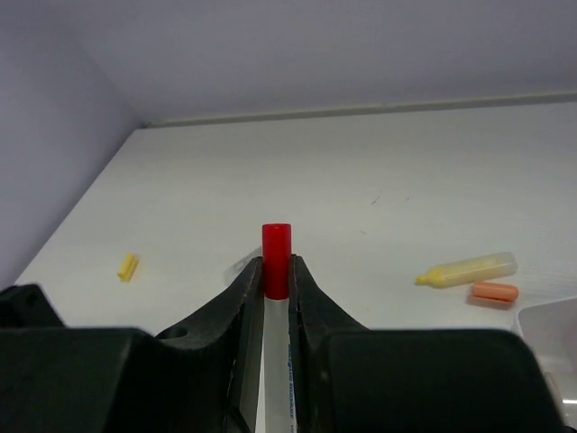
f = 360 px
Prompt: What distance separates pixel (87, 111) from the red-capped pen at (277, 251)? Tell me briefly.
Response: roughly 825 millimetres

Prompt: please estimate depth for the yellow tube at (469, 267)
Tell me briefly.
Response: Maybe 380 millimetres.

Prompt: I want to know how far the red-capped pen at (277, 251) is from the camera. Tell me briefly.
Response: The camera is 141 millimetres from the red-capped pen at (277, 251).

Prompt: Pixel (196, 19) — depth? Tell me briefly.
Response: Its depth is about 614 millimetres.

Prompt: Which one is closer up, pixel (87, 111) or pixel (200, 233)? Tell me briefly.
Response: Pixel (200, 233), by the look of it.

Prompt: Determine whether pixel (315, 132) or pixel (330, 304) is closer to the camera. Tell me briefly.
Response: Pixel (330, 304) is nearer.

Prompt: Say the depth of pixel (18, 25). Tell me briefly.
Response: About 662 millimetres from the camera.

